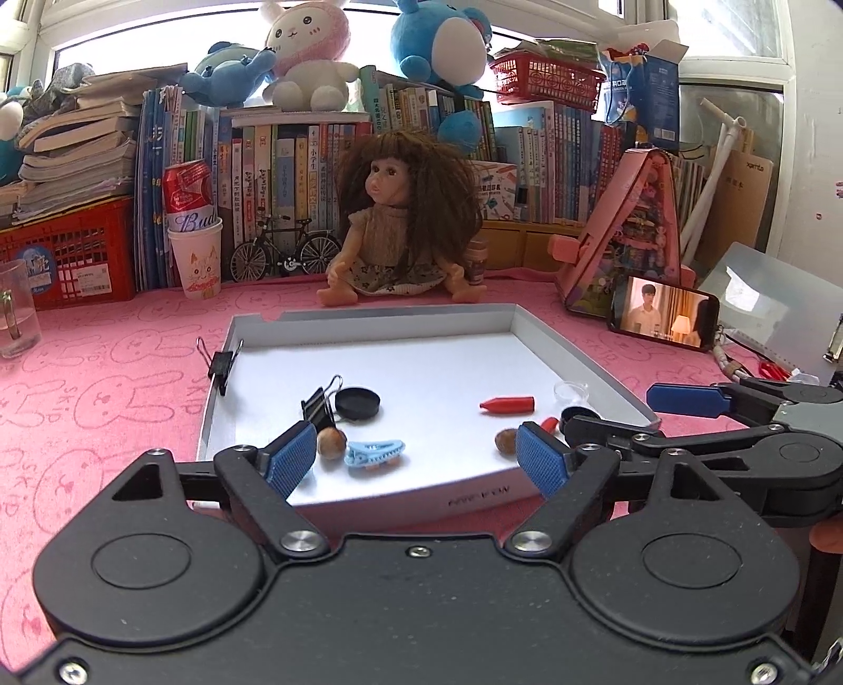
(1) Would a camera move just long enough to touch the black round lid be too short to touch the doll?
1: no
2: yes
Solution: 2: yes
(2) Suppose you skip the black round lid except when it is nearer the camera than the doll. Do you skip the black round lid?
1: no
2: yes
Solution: 1: no
